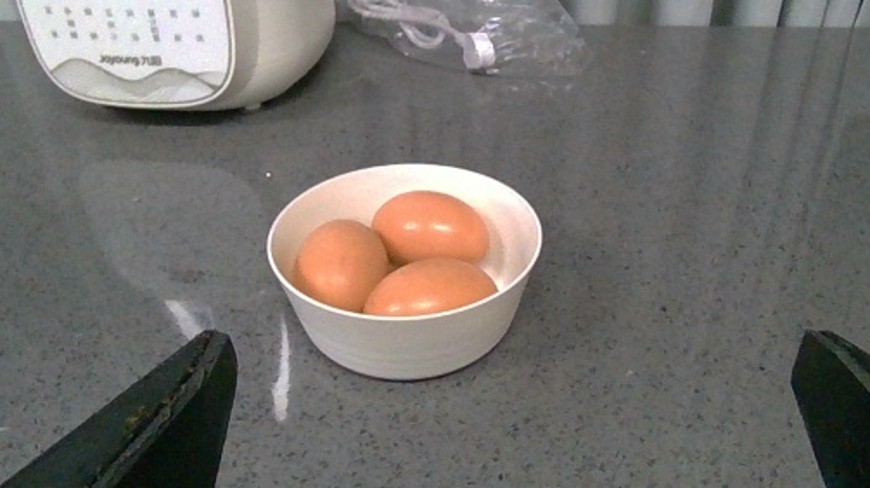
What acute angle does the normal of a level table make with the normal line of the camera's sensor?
Around 56 deg

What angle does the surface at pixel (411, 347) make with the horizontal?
Around 75 deg

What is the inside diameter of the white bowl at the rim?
Around 110 mm

